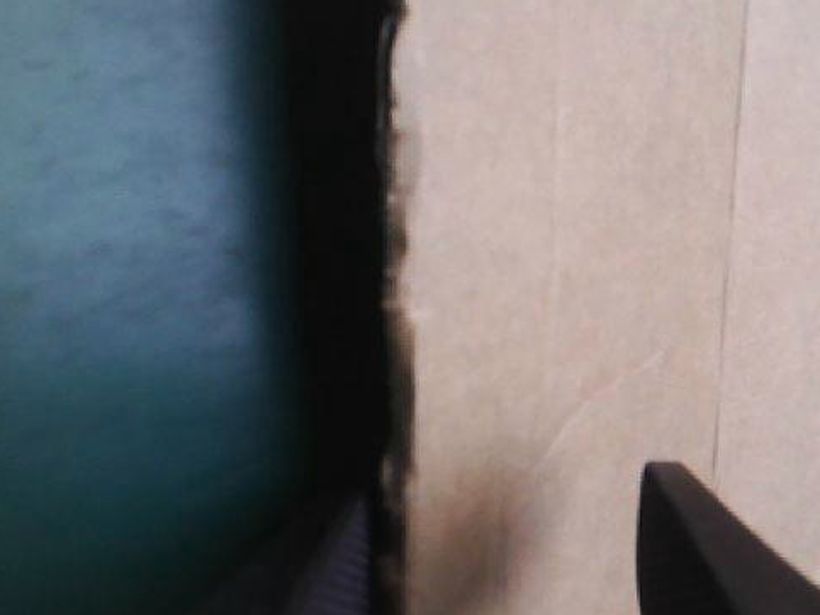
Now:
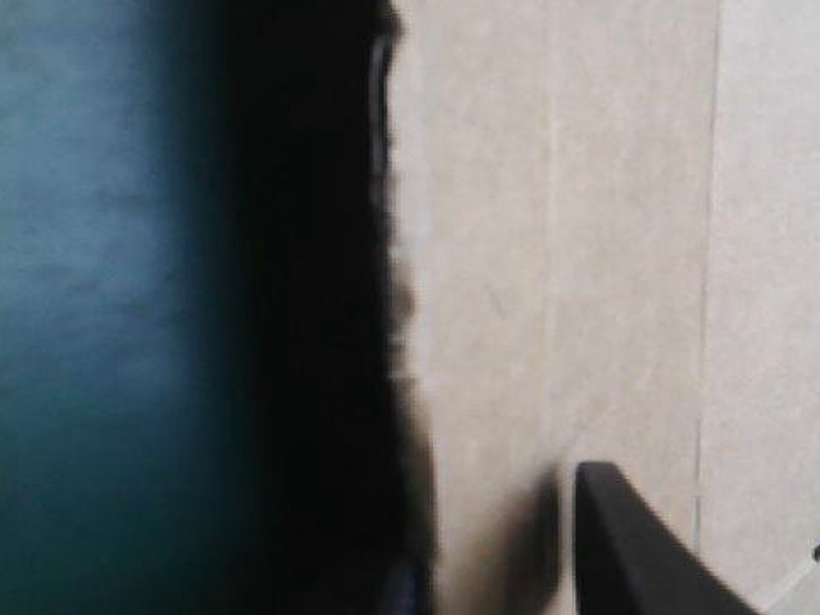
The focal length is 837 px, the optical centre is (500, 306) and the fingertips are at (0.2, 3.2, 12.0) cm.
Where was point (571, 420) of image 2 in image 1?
[574, 385]
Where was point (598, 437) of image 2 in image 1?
[604, 407]
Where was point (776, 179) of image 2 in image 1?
[800, 188]
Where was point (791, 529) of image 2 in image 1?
[808, 534]
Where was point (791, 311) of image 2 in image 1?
[814, 318]
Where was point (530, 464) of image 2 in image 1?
[529, 417]
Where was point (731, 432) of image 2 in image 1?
[750, 430]
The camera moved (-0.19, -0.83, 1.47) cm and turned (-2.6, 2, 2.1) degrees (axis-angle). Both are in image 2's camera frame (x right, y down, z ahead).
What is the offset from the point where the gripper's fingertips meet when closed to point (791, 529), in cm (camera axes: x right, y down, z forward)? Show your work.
Match in image 1: (808, 534)
Lens distortion: small
Without the rotation = (808, 534) rotated by (2.6, -2, -2.1) degrees = (779, 481)
Shift in y = 481 - 529 = -48 px
Pixels from centre = 481 - 306 = 175 px
Depth = (focal length × move down - pixels from centre × move ahead) / shift = (837 × (-0.83) - 175 × 1.47) / (-48) = (-694.71 - 257.25) / (-48) = -951.96 / (-48) = 19.8 cm
Right of the camera = (x - centre x) × depth / focal length = (791 - 500) × 19.8 / 837 = 6.9 cm
Down from the camera = (y - centre y) × depth / focal length = (529 - 306) × 19.8 / 837 = 5.3 cm
From the fingertips = (right, down, depth) - fingertips = (6.9, 5.3, 19.8) - (0.2, 3.2, 12.0) = (6.7, 2.1, 7.8) cm
If I closed now, would that point be between the fingertips? no
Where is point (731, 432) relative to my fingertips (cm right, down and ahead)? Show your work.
Match in image 1: (750, 430)
Lens distortion: small
Without the rotation = (750, 430) rotated by (2.6, -2, -2.1) degrees = (721, 382)
Shift in y = 382 - 432 = -50 px
Pixels from centre = 382 - 306 = 76 px
Depth = (focal length × move down - pixels from centre × move ahead) / shift = (837 × (-0.83) - 76 × 1.47) / (-50) = (-694.71 - 111.72) / (-50) = -806.43 / (-50) = 16.1 cm
Right of the camera = (x - centre x) × depth / focal length = (731 - 500) × 16.1 / 837 = 4.4 cm
Down from the camera = (y - centre y) × depth / focal length = (432 - 306) × 16.1 / 837 = 2.4 cm
From the fingertips = (right, down, depth) - fingertips = (4.4, 2.4, 16.1) - (0.2, 3.2, 12.0) = (4.2, -0.8, 4.1) cm
If I closed now, would that point be between the fingertips? no
